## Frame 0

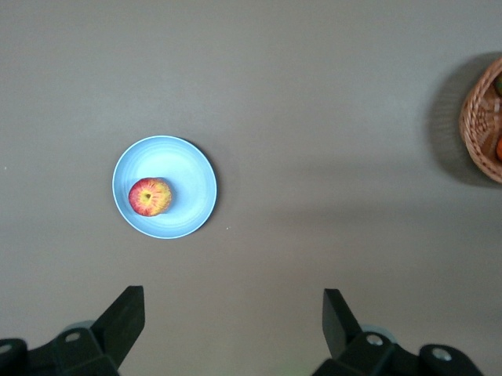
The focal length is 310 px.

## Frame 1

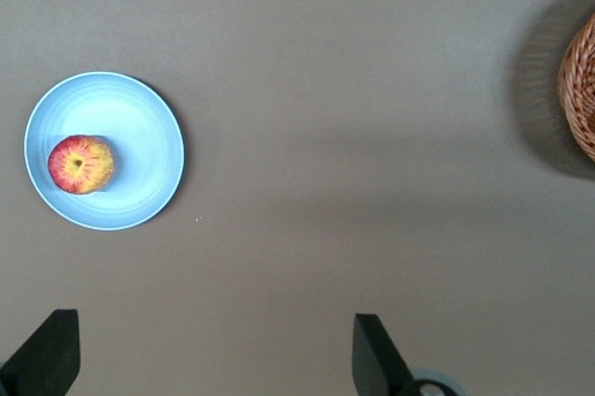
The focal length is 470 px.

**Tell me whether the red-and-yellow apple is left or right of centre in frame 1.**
left

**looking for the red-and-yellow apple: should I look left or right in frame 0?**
left

